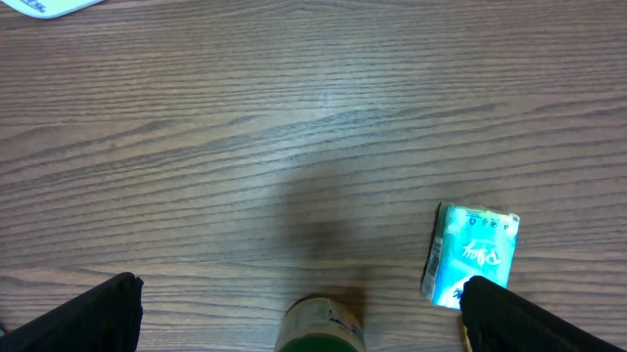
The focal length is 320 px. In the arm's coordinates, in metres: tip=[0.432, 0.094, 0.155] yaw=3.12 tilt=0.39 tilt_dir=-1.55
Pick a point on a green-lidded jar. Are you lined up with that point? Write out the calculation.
Green-lidded jar: at (320, 328)
Where the gripper would land: (315, 210)
Gap right in the image ≈ 0.005 m
Gap up in the image ≈ -0.065 m
Image right, in the arm's axes = (cos(yaw), sin(yaw)) = (cos(3.12), sin(3.12)) = (-1.000, 0.022)
Image up, in the arm's axes = (-sin(yaw), cos(yaw)) = (-0.022, -1.000)
Move = gap right × image right + gap up × image up = 0.005 × (-1.000, 0.022) + (-0.065) × (-0.022, -1.000) = (-0.004, 0.065) m
Target = tip + move = (0.432, 0.094) + (-0.004, 0.065) = (0.428, 0.159) m
Length of the move = √((-0.004)² + 0.065²) = 0.065 m
Lined up (within 0.02 m)? 0.065 ≥ 0.02, so no
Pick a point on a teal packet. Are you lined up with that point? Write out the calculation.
Teal packet: at (473, 245)
Where the gripper would land: (315, 210)
Gap right in the image ≈ 0.112 m
Gap up in the image ≈ -0.019 m
Image right, in the arm's axes = (cos(yaw), sin(yaw)) = (cos(3.12), sin(3.12)) = (-1.000, 0.022)
Image up, in the arm's axes = (-sin(yaw), cos(yaw)) = (-0.022, -1.000)
Move = gap right × image right + gap up × image up = 0.112 × (-1.000, 0.022) + (-0.019) × (-0.022, -1.000) = (-0.112, 0.021) m
Target = tip + move = (0.432, 0.094) + (-0.112, 0.021) = (0.320, 0.115) m
Length of the move = √((-0.112)² + 0.021²) = 0.114 m
Lined up (within 0.02 m)? 0.114 ≥ 0.02, so no
